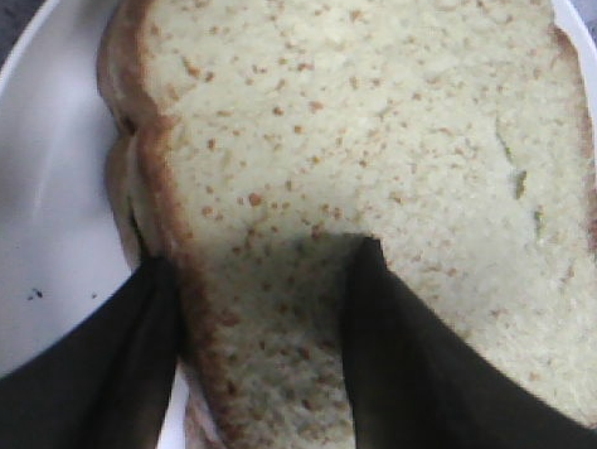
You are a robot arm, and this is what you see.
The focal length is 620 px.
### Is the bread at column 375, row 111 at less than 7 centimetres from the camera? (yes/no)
No.

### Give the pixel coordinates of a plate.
column 23, row 184

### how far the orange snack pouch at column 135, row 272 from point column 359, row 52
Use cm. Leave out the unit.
Not in this picture.

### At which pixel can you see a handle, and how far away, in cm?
No handle visible.

